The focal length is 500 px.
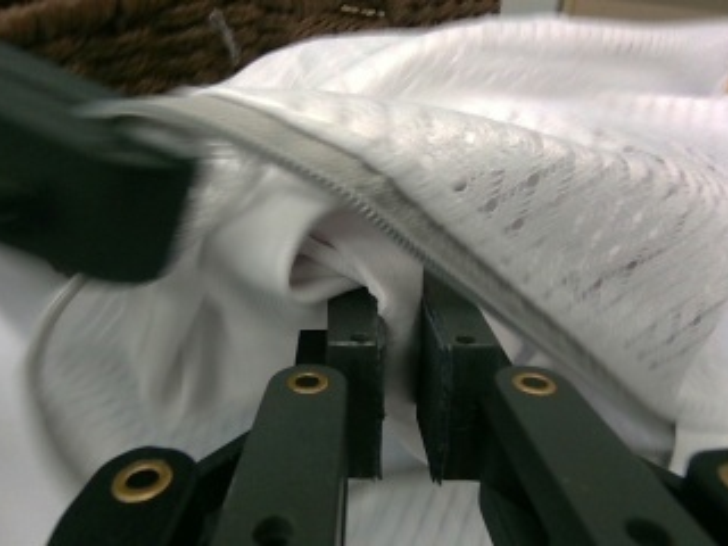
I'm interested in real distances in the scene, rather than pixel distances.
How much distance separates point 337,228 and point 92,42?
152mm

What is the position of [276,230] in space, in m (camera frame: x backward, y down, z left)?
(-0.088, -0.008, 0.016)

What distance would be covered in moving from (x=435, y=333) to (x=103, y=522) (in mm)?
51

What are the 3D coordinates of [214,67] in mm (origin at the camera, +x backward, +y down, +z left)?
(-224, -95, 69)

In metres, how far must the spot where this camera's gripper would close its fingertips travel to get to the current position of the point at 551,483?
0.07

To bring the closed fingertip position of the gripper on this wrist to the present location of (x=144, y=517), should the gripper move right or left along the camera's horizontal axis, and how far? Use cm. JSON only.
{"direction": "left", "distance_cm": 2.7}

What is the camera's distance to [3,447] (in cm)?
17.4

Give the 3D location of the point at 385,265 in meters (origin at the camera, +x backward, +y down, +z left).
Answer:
(-0.093, -0.002, -0.004)

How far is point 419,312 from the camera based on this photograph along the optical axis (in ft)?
0.30

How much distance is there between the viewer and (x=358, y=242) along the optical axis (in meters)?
0.09

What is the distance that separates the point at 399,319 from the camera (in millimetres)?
91

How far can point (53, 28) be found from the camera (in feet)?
0.55

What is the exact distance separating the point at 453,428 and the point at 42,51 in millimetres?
188

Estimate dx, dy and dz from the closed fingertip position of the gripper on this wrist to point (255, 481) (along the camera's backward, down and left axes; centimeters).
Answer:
(6.2, 1.5, 1.6)

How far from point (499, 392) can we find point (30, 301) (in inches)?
9.35

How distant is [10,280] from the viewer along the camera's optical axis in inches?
9.33

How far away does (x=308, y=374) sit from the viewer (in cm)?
7.1

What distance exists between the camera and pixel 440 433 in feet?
0.25

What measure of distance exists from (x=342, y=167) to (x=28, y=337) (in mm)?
198

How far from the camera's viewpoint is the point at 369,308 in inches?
3.55
